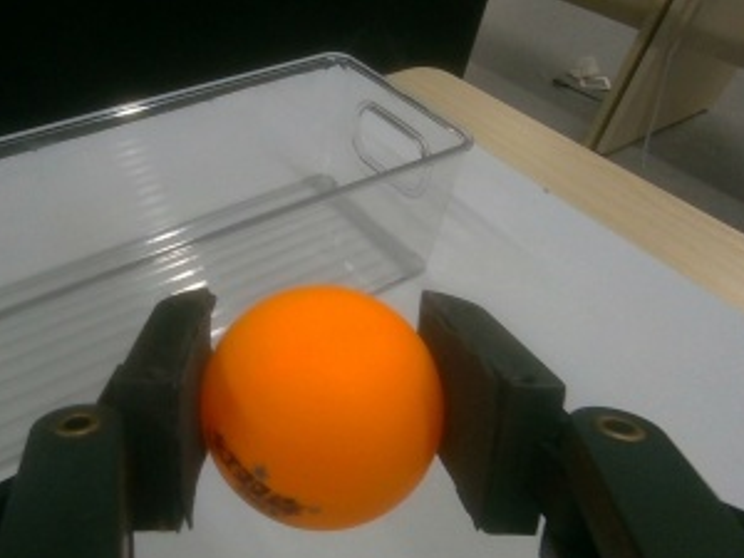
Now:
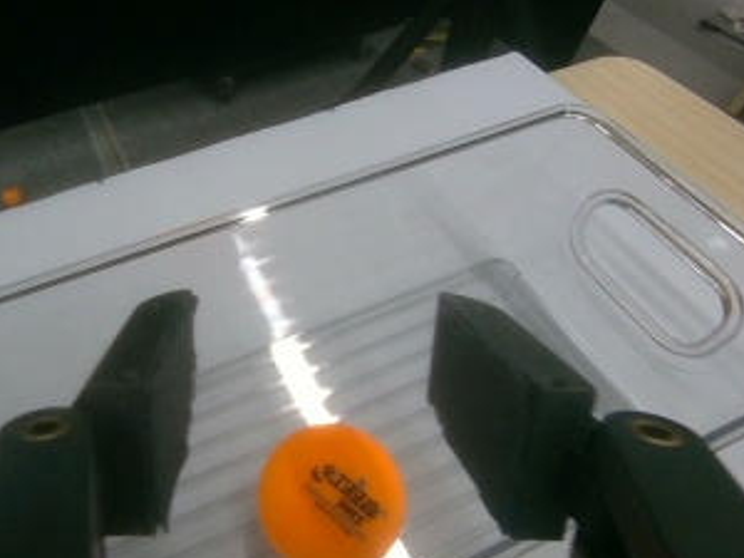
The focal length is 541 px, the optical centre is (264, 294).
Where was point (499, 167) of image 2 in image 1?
[297, 98]
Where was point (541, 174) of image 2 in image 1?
[329, 105]
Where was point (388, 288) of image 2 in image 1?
[244, 197]
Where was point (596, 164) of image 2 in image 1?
[354, 90]
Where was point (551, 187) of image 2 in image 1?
[337, 113]
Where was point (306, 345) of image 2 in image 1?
[185, 232]
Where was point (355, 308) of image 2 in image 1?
[220, 209]
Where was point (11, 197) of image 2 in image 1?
out of view
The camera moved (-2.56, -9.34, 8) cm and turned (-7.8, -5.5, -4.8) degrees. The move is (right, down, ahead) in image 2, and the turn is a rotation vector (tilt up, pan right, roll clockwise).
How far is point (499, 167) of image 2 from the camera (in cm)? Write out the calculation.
Same point in image 1: (297, 98)
Lens distortion: small
Without the rotation = (297, 98) rotated by (7.8, 5.5, 4.8) degrees = (374, 13)
Parallax in y = 13 - 167 = -154 px
Pixels from centre = 13 - 294 = -281 px
Depth = (focal length · move down - pixels from centre · move ahead) / parallax = (541 · (-9.34) - (-281) · 8) / (-154) = (-5052.94 - (-2248)) / (-154) = -2804.94 / (-154) = 18.2 cm
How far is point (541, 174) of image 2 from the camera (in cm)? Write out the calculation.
Same point in image 1: (329, 105)
Lens distortion: small
Without the rotation = (329, 105) rotated by (7.8, 5.5, 4.8) degrees = (408, 22)
Parallax in y = 22 - 174 = -152 px
Pixels from centre = 22 - 294 = -272 px
Depth = (focal length · move down - pixels from centre · move ahead) / parallax = (541 · (-9.34) - (-272) · 8) / (-152) = (-5052.94 - (-2176)) / (-152) = -2876.94 / (-152) = 18.9 cm
